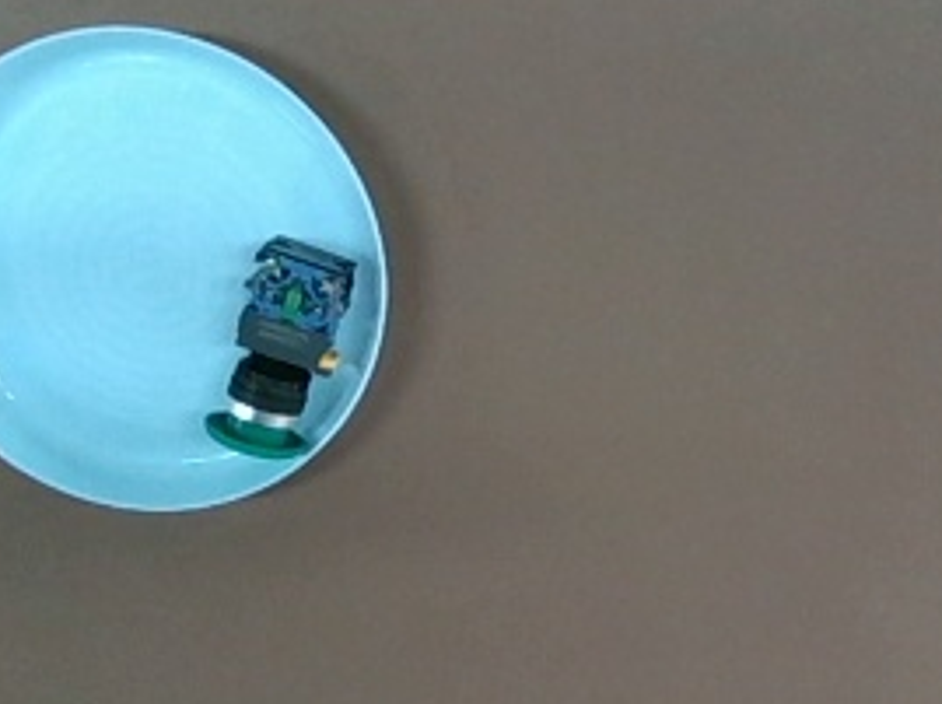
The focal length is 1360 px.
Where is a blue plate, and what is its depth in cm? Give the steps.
Pixel: (92, 197)
Opposite edges: (140, 29), (140, 506)
Span in pixels = 506 - 29 = 477 px
Actual span ~ 18.2 cm
Distance from the camera = focal length * actual span / span in pixels = 1360 * 18.2 / 477 = 51.9 cm
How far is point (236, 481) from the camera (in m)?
0.529
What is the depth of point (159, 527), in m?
0.549
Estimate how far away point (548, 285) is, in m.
0.523
